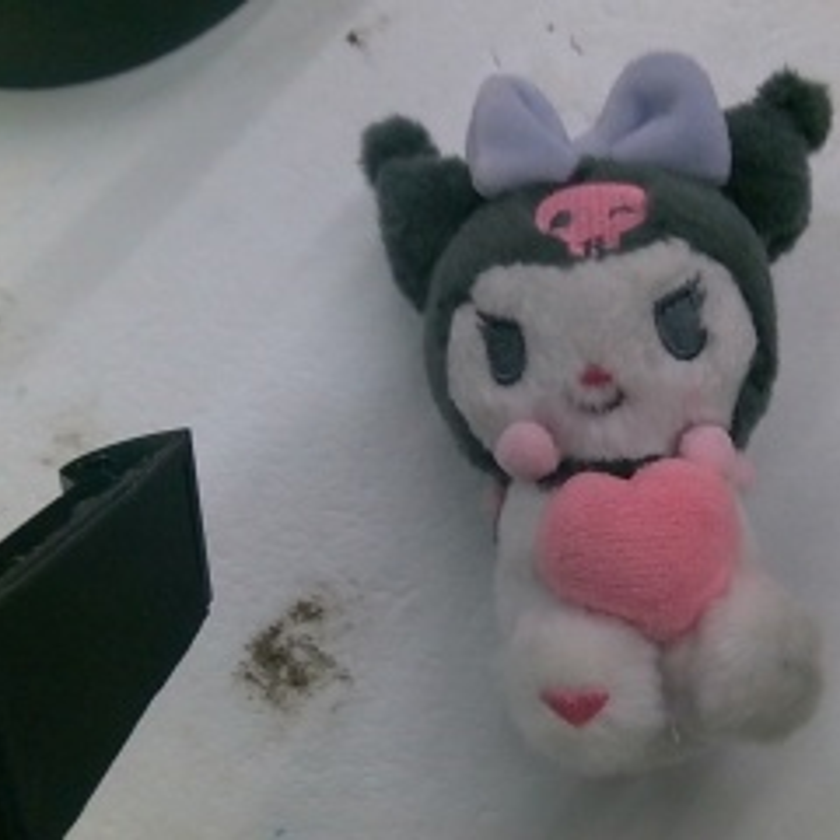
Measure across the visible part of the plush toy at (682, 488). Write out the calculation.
Physical span ~ 10.4 cm
Opposite edges: (595, 129), (743, 737)
Span in pixels = sqrt((743 - 595)**2 + (737 - 129)**2) = 626 px
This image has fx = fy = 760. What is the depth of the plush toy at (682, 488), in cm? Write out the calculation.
Distance = focal length * physical span / span in pixels = 760 * 10.4 / 626 = 12.6 cm
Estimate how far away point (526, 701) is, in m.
0.107
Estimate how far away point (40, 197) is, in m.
0.196
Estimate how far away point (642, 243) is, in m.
0.119
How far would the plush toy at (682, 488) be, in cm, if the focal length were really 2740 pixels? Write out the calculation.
Distance = focal length * physical span / span in pixels = 2740 * 10.4 / 626 = 45.5 cm
